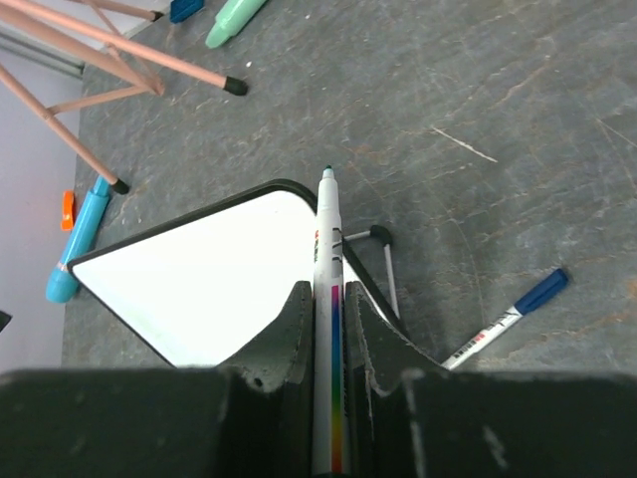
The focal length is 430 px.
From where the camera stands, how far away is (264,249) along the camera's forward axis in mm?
279

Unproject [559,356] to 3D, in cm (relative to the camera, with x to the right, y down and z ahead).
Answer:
(17.2, 8.3, 29.7)

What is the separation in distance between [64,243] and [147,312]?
0.554m

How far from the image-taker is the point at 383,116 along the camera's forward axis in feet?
1.343

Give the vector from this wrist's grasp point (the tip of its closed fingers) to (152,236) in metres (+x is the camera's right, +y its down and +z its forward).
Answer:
(-0.126, -0.019, 0.169)

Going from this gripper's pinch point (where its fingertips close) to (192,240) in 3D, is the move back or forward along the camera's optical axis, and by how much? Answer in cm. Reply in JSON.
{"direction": "forward", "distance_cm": 15.2}

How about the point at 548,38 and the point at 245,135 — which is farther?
the point at 245,135

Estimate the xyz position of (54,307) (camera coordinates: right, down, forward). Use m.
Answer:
(-0.491, 0.127, 0.815)

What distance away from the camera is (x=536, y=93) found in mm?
326

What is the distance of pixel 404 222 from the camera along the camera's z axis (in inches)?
15.13

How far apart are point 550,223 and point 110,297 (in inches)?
15.32

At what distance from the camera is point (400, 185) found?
0.390 metres

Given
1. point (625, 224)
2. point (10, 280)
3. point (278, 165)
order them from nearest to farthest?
1. point (625, 224)
2. point (278, 165)
3. point (10, 280)

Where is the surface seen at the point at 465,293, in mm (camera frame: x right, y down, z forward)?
(119, 44, 344)

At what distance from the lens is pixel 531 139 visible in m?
0.325

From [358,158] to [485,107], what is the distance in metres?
0.126

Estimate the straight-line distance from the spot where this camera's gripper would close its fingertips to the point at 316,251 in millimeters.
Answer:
15

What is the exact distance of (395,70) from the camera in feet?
1.338

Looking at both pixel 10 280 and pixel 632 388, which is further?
pixel 10 280

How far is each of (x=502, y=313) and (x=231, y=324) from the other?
0.217 metres

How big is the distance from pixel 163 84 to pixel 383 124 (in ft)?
1.334

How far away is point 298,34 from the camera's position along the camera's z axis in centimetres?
49.3

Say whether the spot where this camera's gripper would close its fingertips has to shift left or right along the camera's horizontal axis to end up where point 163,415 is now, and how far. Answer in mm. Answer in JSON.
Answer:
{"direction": "left", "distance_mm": 17}

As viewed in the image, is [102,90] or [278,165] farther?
[102,90]

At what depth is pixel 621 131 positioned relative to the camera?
0.288 meters

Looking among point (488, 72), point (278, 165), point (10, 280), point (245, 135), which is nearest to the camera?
point (488, 72)

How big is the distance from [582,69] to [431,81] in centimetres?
12.1
